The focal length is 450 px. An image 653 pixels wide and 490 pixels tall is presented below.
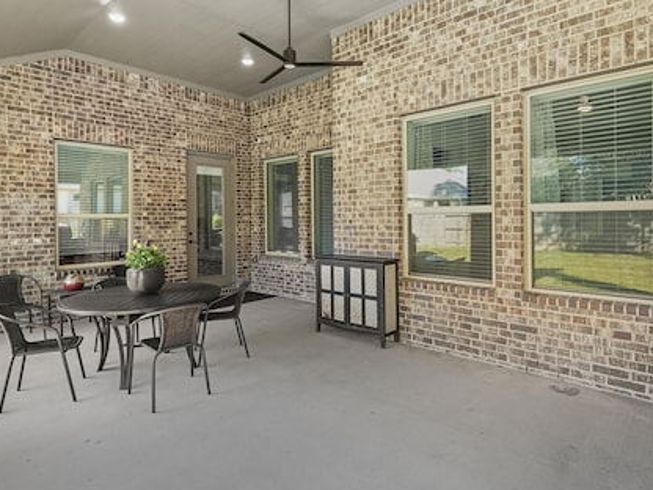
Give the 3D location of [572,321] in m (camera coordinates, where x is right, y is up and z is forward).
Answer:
(2.08, -0.64, 3.79)

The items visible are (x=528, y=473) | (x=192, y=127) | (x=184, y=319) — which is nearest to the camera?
(x=528, y=473)

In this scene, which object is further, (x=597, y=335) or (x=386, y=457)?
(x=597, y=335)

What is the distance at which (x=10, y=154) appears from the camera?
18.1ft

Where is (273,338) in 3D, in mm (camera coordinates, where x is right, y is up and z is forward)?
(-602, -1059, 5207)

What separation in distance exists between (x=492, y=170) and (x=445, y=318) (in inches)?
62.1

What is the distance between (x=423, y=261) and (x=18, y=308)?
4138mm

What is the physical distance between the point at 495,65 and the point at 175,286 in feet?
12.3

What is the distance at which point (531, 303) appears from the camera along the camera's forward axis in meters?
4.03

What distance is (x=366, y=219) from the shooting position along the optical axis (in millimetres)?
5320

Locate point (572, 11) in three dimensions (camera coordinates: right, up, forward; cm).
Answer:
(204, 194, 358)

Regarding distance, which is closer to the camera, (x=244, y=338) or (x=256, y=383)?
(x=256, y=383)

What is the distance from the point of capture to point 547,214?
3.95m

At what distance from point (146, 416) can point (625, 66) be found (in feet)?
14.5

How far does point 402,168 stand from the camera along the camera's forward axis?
4951 mm

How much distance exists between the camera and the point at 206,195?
7.75 m

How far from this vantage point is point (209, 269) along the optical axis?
25.8ft

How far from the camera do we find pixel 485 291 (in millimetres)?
4342

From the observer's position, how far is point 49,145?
5792mm

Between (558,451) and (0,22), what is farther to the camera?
(0,22)

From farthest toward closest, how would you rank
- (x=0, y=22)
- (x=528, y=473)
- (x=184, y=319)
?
(x=0, y=22) > (x=184, y=319) > (x=528, y=473)

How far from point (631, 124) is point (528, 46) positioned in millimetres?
1101

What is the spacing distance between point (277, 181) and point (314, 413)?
532 centimetres
